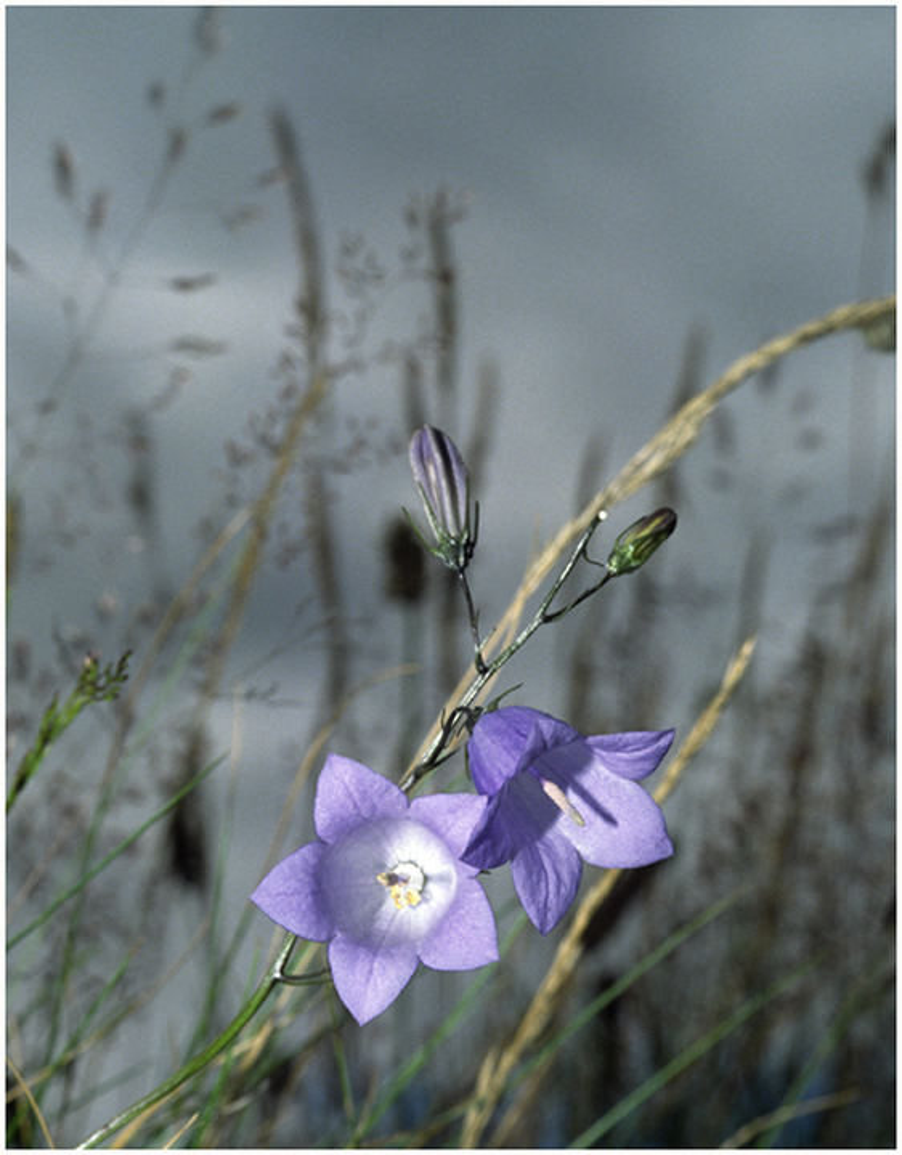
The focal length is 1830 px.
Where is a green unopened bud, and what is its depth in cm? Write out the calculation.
Position in the image: (443, 496)
Edges: (427, 425), (461, 571)
Span in the image = √((461 - 427)² + (571 - 425)²) = 150 px
True span ≈ 1.8 cm
Depth = focal length · true span / span in the image = 1830 · 1.8 / 150 = 22.0 cm
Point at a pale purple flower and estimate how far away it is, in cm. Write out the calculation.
Position in the image: (382, 886)
Edges: (334, 754), (411, 972)
Span in the image = √((411 - 334)² + (972 - 754)²) = 231 px
True span ≈ 2.6 cm
Depth = focal length · true span / span in the image = 1830 · 2.6 / 231 = 20.6 cm
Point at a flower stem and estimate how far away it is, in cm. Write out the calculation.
Position in the image: (503, 655)
Edges: (403, 790), (605, 514)
Span in the image = √((605 - 403)² + (790 - 514)²) = 342 px
True span ≈ 4.0 cm
Depth = focal length · true span / span in the image = 1830 · 4.0 / 342 = 21.4 cm
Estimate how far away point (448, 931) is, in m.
0.206
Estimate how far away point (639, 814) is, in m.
0.216
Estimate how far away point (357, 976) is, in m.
0.203
